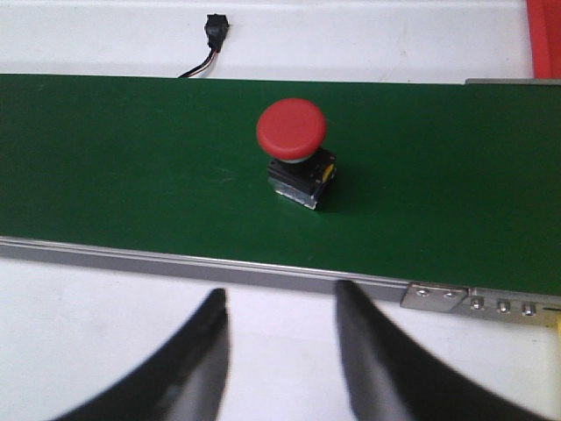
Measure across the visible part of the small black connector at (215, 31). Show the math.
True span ≈ 2.1 cm
Endpoints: (205, 30), (226, 34)
Span in the image = √((226 − 205)² + (34 − 30)²) = 21 px
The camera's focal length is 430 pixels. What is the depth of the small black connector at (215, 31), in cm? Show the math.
Distance from the camera = focal length × true span / span in the image = 430 × 2.1 / 21 = 43.0 cm
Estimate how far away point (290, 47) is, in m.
0.439
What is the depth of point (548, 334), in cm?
29.8
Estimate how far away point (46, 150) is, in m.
0.341
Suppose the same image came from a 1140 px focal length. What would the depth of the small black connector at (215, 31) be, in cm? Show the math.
Distance from the camera = focal length × true span / span in the image = 1140 × 2.1 / 21 = 114.0 cm
